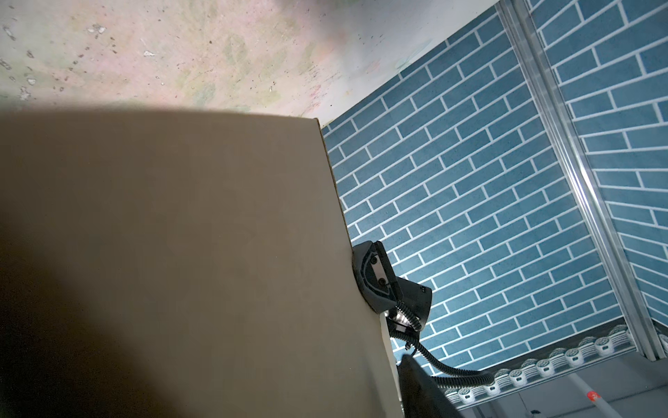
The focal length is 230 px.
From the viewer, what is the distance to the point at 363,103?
637mm

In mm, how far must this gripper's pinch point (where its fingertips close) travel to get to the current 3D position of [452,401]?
915

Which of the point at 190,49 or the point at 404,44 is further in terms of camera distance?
the point at 404,44

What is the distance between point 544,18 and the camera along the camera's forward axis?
1.628 feet

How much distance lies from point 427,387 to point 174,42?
0.24 m

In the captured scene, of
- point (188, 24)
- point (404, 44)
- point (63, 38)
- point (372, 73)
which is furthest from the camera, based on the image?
point (372, 73)

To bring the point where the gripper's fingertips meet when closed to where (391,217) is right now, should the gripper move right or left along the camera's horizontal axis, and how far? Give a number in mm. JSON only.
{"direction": "right", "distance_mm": 194}

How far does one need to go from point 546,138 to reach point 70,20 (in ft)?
2.71

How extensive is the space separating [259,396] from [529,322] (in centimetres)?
87.6

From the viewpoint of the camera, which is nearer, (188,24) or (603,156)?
(188,24)

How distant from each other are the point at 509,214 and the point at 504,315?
0.902 feet

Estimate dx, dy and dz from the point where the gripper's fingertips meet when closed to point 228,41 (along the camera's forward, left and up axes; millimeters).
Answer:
(98, 79, 195)

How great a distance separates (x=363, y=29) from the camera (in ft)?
0.96

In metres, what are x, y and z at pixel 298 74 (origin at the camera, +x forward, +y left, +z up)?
(0.302, 0.035, 0.185)

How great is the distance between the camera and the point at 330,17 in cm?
23.9

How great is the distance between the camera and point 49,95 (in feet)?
0.49

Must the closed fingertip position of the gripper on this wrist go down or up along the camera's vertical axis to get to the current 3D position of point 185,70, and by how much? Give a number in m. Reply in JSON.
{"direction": "up", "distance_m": 0.173}

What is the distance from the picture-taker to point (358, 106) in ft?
2.10

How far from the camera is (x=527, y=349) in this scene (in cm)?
68.5

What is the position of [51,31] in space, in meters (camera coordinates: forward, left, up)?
(0.123, 0.142, 0.097)

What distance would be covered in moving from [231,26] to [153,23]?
55 millimetres

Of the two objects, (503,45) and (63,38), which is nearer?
(63,38)

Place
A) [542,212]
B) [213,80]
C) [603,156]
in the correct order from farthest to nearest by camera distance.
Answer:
1. [542,212]
2. [603,156]
3. [213,80]

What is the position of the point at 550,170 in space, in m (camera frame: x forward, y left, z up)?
(0.590, -0.571, 0.138)

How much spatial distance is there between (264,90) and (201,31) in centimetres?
12.2

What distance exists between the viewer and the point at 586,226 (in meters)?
0.60

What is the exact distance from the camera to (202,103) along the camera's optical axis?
245 millimetres
